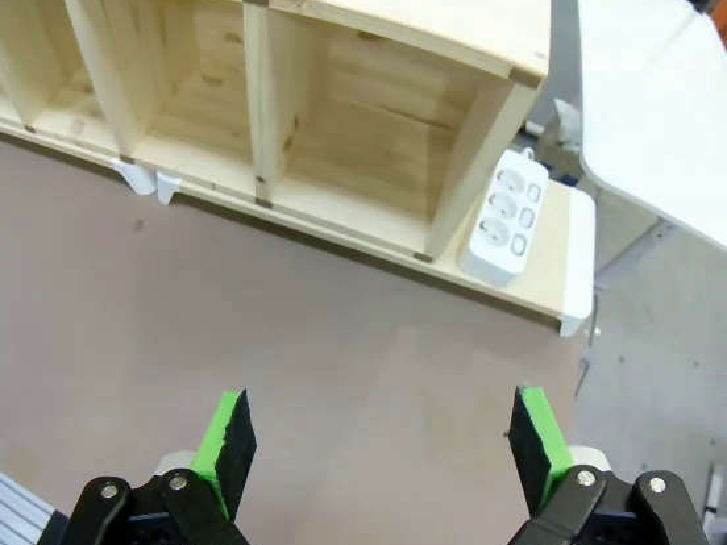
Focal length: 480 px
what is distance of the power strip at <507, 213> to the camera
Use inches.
21.2 inches.

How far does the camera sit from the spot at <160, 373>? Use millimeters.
489 millimeters.

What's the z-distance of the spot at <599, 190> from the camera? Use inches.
74.1 inches.

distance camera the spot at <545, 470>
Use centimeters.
9.8 centimeters.

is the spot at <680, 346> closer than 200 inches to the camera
Yep.

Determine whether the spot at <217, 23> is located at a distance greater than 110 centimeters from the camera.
Nope.

